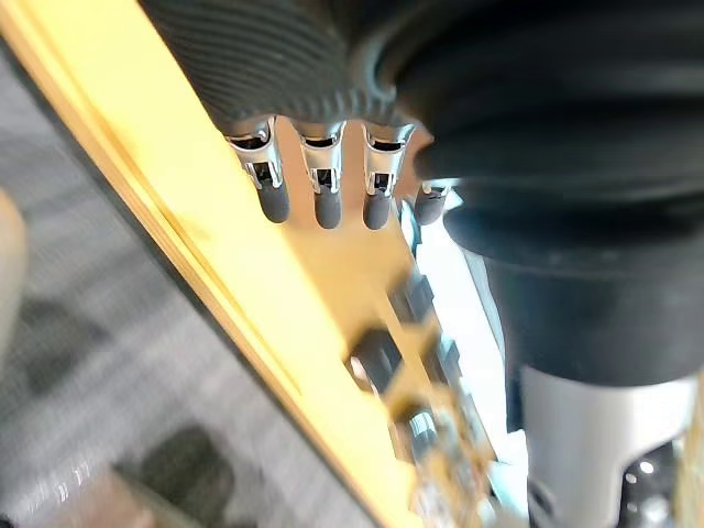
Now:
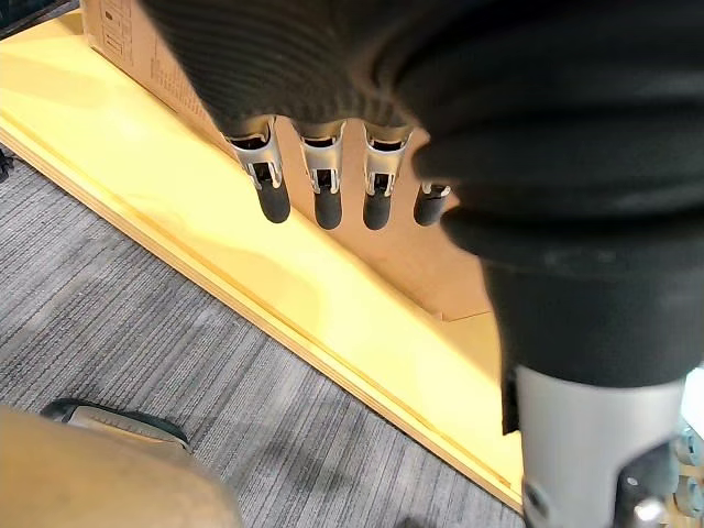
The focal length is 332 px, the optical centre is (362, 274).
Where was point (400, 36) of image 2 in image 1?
on the gripper
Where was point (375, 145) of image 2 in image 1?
on the gripper
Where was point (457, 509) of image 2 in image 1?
[252, 426]
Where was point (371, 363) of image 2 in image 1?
[192, 220]
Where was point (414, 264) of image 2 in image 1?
hidden
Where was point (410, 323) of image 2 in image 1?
[253, 208]
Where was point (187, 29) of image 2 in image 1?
on the gripper
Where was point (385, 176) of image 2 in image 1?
on the gripper
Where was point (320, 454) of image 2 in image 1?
[113, 324]
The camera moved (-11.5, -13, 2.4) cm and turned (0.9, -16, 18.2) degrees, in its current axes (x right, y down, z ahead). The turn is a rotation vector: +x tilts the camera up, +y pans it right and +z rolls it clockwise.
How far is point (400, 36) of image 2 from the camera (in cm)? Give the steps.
Same point in image 1: it moves with the camera, so can't triangulate
Depth by eye ≈ 5.3 cm
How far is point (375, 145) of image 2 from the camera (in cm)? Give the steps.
Same point in image 1: it moves with the camera, so can't triangulate
Depth by eye ≈ 12.5 cm
